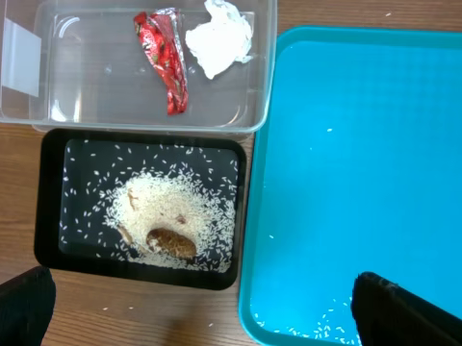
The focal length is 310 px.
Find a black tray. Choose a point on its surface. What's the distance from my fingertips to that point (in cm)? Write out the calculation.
Where the fingertips would meet: at (201, 284), depth: about 9.5 cm
Black tray: at (81, 256), depth: about 44.2 cm
Forward = object depth - fingertip depth = 44.2 - 9.5 = 34.7 cm
Right of the fingertips: about -17.4 cm
Down from the fingertips: about 8.3 cm
Distance = sqrt(forward^2 + right^2 + down^2) = sqrt(34.7^2 + (-17.4)^2 + 8.3^2) = 39.7 cm
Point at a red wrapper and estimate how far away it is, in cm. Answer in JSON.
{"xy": [156, 27], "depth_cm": 39.7}
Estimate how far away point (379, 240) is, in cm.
39.3
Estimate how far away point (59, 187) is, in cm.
43.9
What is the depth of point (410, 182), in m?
0.388
